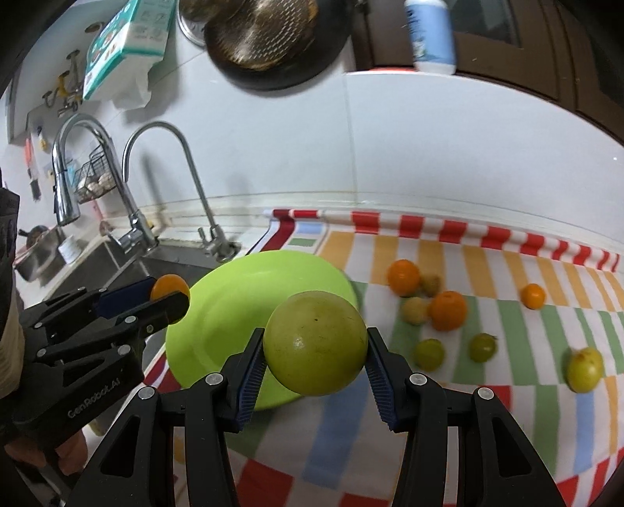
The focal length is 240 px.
Prompt: Need to know if the large yellow-green round fruit @ (316, 343) is further from the camera than the orange fruit @ (168, 286).
Response: no

Prompt: Need to know if the striped cloth @ (507, 312) is further from the camera than the spot at pixel (457, 219).
Response: no

Prompt: Need to know if the spot at pixel (174, 352) is further from the camera than the spot at pixel (270, 274).
Response: no

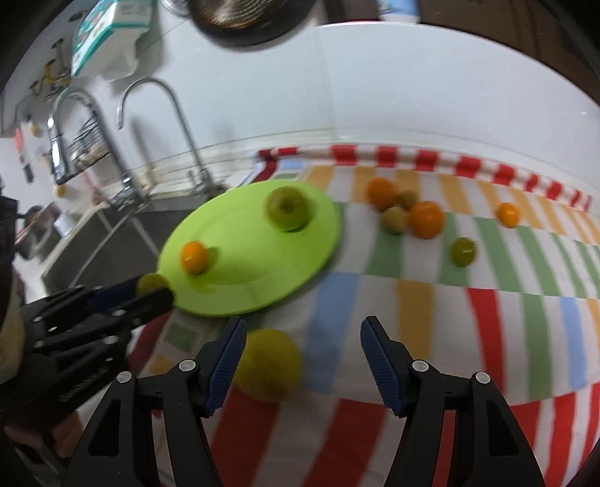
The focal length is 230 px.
Prompt: Need to know if the spot at pixel (390, 148) is further from the camera than the spot at pixel (241, 340).
Response: yes

Prompt: Need to know if the yellow fruit @ (270, 365) is further from the camera than the spot at pixel (237, 69).
Response: no

Prompt: Need to know if the spot at pixel (403, 206) is further from the camera than the spot at pixel (356, 430).
Response: yes

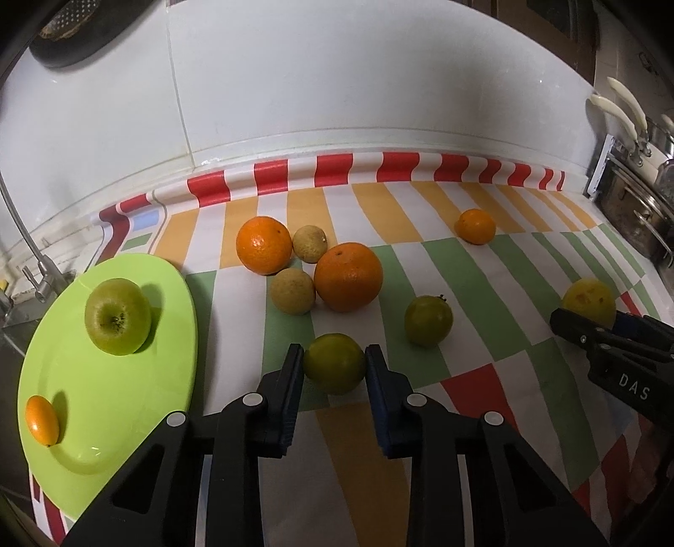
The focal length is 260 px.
Prompt: Need to know if the spot at pixel (331, 222) is further from the camera than the small green fruit @ (334, 368).
Response: yes

Prompt: Need to know if the green apple @ (118, 315) is further from the camera than the spot at pixel (481, 251).
Response: no

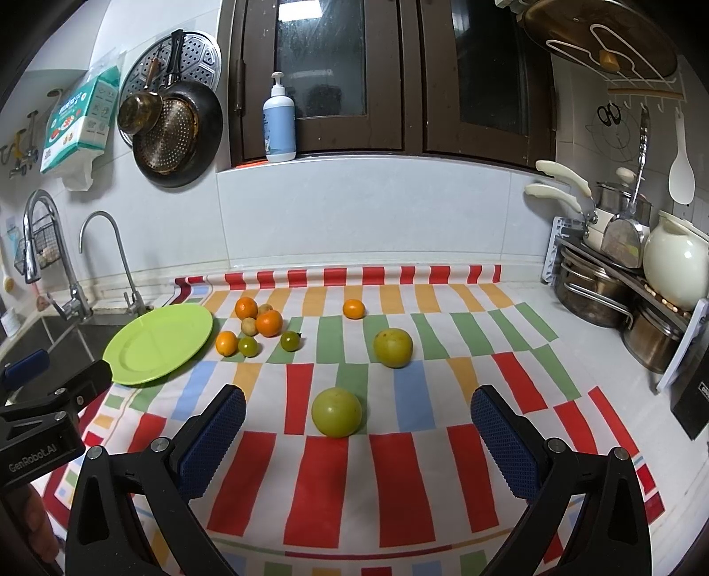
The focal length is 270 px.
Prompt: Need to know if the pump bottle @ (279, 119) is further from the camera than the large yellow-green fruit @ (336, 412).
Response: yes

Prompt: Need to know if the striped cloth @ (399, 478) is further from the camera than the spot at pixel (292, 124).
Response: no

